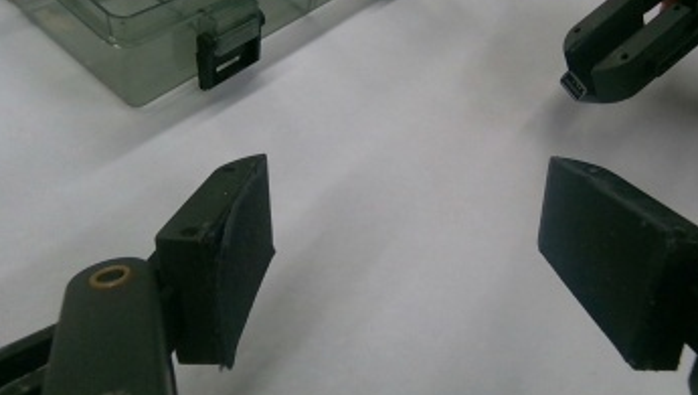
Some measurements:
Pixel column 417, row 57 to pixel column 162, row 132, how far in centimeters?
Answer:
12.6
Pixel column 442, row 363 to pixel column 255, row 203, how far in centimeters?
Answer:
8.7
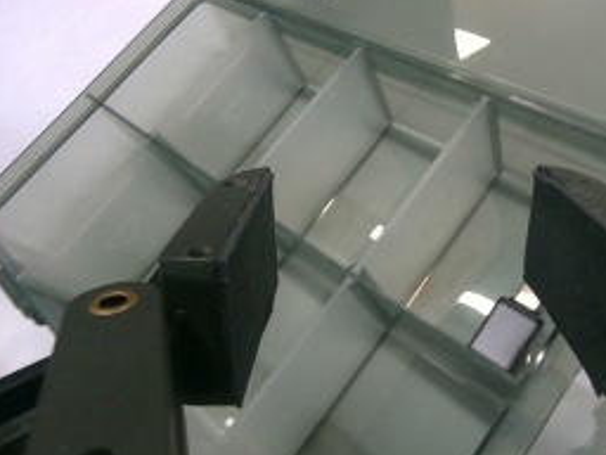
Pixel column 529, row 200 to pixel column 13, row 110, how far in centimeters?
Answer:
28.4
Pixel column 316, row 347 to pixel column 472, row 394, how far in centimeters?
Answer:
5.0
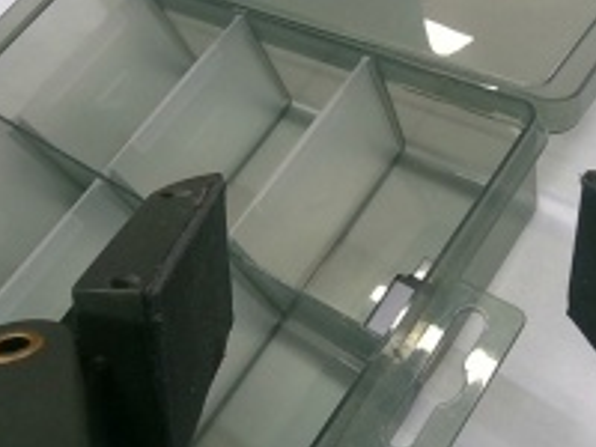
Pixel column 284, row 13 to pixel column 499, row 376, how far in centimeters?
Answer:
14.4
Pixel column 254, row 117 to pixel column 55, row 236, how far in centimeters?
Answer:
7.5
